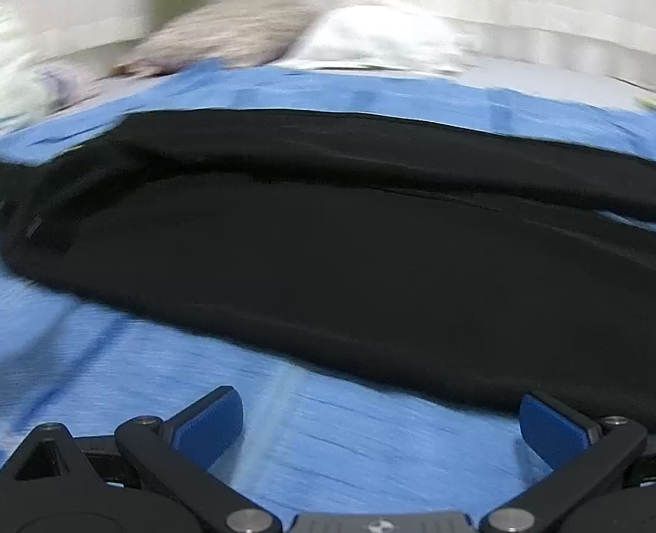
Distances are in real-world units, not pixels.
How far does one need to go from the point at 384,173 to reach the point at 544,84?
0.883m

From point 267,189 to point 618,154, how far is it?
41.0 centimetres

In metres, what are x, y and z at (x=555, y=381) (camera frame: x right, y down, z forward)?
(0.098, 0.050, 0.174)

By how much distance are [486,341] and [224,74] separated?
89.8cm

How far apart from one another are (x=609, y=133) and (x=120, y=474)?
0.668 m

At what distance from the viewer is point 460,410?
17.1cm

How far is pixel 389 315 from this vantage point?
221 mm

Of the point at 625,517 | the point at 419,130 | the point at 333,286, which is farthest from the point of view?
the point at 419,130

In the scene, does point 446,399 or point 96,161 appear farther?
point 96,161

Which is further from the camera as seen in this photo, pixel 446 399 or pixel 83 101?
pixel 83 101

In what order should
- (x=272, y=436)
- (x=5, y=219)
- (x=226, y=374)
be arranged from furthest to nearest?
1. (x=5, y=219)
2. (x=226, y=374)
3. (x=272, y=436)

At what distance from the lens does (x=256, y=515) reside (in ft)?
0.191

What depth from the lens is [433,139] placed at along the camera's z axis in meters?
0.466

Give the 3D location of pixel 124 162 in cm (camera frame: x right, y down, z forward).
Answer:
(-18.7, -9.4, 37.3)

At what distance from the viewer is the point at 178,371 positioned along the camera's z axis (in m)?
0.197

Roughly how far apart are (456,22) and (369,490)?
1.712 meters

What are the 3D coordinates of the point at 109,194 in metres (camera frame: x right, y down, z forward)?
(-0.192, -0.063, 0.357)

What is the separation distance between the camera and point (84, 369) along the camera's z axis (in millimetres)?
197

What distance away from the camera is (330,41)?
3.527ft

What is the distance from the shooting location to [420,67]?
1050 millimetres

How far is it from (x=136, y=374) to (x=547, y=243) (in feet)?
0.837

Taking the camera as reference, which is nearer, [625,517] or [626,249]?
[625,517]

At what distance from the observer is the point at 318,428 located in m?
0.169
